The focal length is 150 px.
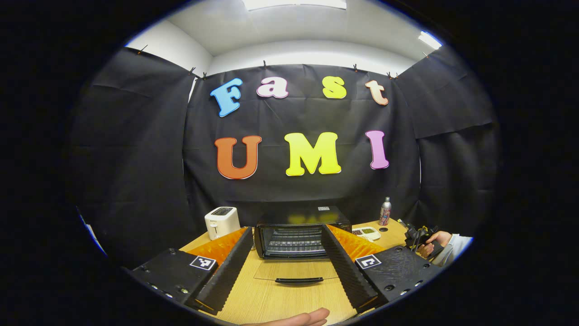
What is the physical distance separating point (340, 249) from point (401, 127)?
1110 mm

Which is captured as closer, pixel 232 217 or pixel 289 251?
pixel 289 251

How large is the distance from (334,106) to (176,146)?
1.06 m

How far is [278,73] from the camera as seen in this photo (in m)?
0.87

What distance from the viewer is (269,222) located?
17.29 inches

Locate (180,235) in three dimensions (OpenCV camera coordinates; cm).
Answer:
(-67.6, 49.7, 61.9)

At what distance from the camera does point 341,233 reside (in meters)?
0.11

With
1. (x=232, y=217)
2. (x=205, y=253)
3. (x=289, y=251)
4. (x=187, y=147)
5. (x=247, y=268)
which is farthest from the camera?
(x=187, y=147)

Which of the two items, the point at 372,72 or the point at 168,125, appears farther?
the point at 372,72

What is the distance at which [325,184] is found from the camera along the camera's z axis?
2.568ft

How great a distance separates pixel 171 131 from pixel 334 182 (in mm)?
1036

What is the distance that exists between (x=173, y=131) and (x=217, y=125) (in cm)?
30.9

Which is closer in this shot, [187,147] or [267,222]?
[267,222]

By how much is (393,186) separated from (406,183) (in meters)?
0.11

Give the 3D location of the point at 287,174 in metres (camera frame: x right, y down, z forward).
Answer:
(0.000, 0.057, 0.810)

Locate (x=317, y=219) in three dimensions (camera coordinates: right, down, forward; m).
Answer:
(0.099, 0.201, 0.436)

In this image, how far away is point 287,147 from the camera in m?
0.83

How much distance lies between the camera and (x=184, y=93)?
69.1cm

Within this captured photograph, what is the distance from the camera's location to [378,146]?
777mm

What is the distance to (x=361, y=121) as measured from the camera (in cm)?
81.6

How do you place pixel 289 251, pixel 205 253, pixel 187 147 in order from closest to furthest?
1. pixel 205 253
2. pixel 289 251
3. pixel 187 147

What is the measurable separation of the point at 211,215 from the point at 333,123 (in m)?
0.89

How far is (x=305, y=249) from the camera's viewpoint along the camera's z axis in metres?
0.45
